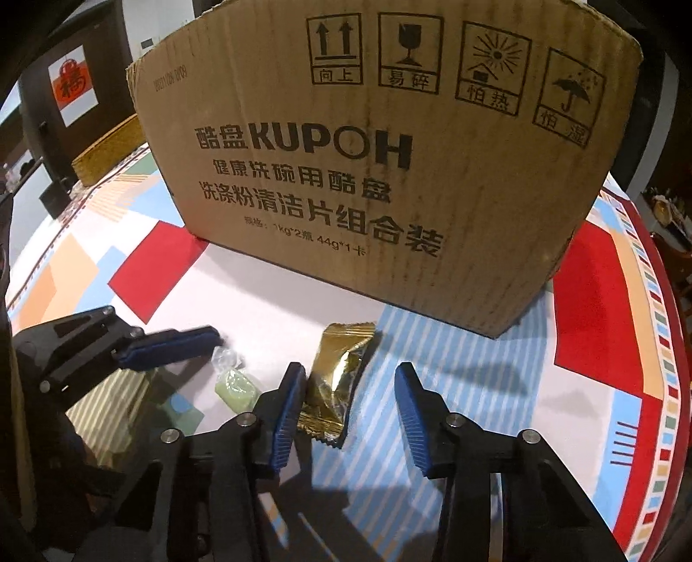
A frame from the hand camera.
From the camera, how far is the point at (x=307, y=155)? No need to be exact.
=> I'd say 9 cm.
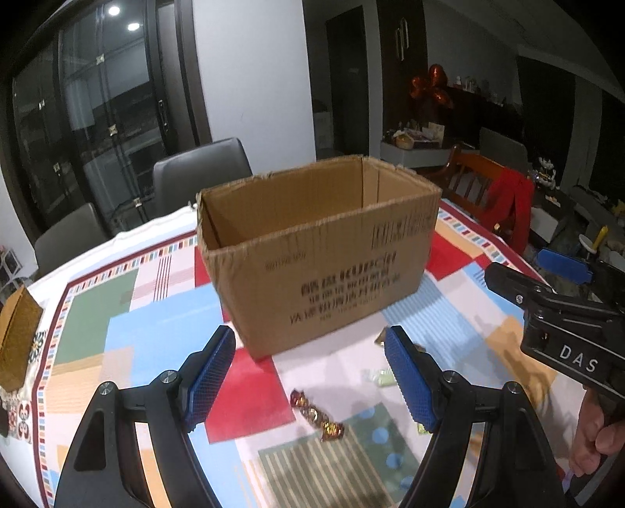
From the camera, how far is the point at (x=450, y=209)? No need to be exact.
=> I'd say 47 cm.
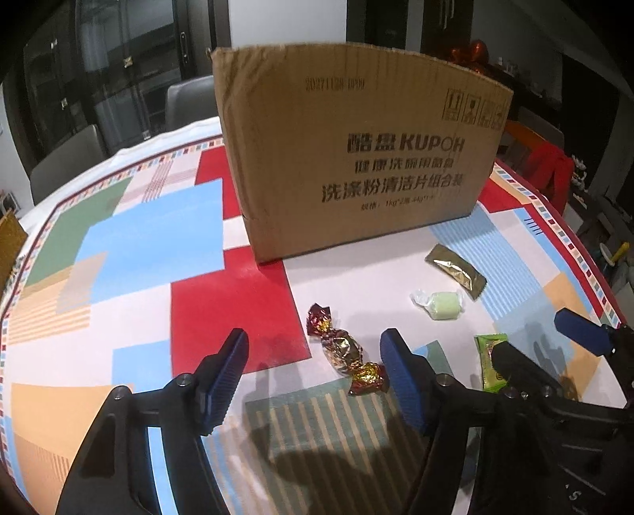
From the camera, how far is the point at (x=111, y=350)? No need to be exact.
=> I'd say 14 cm.
